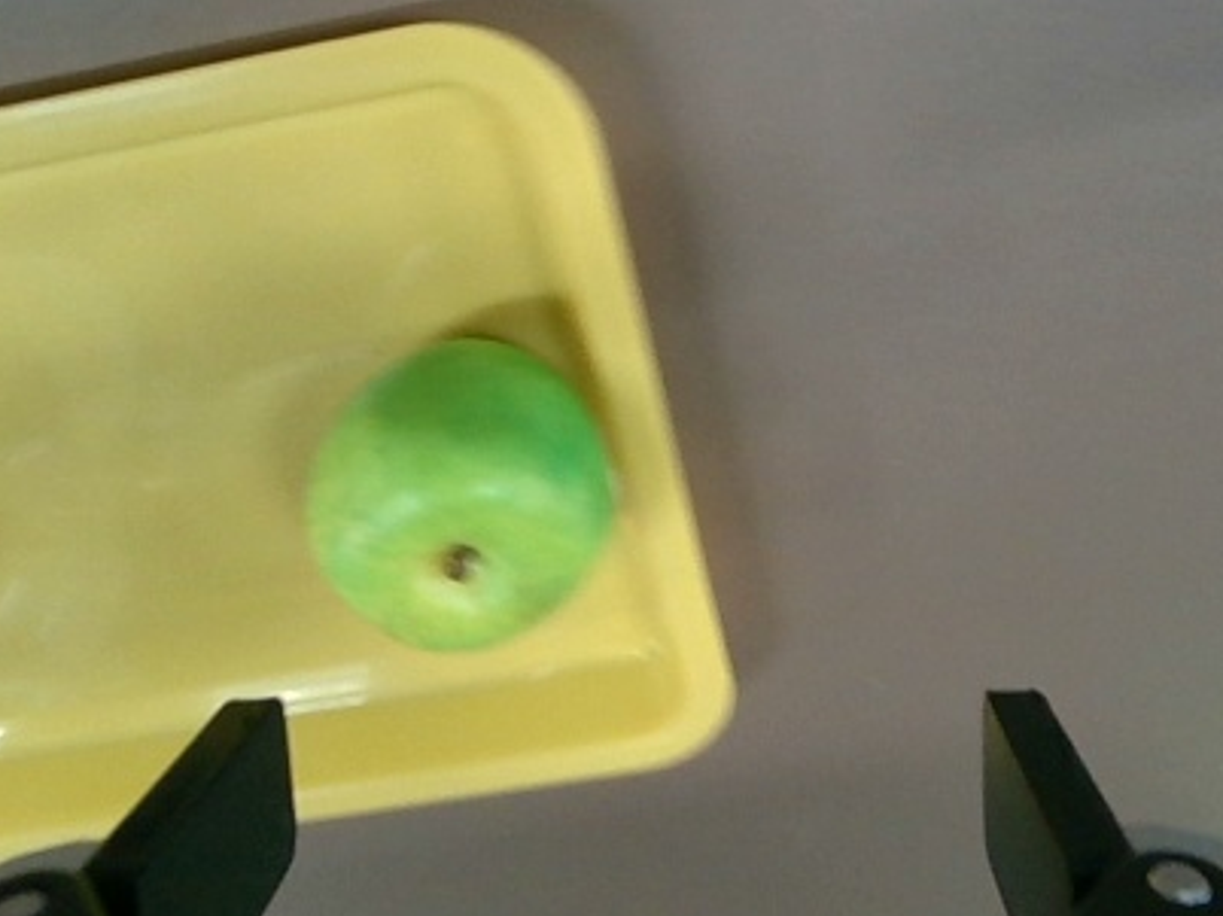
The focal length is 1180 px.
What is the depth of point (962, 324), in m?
0.355
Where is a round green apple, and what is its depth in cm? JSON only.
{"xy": [460, 494], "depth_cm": 29.2}
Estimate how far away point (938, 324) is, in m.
0.355
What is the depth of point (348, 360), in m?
0.350
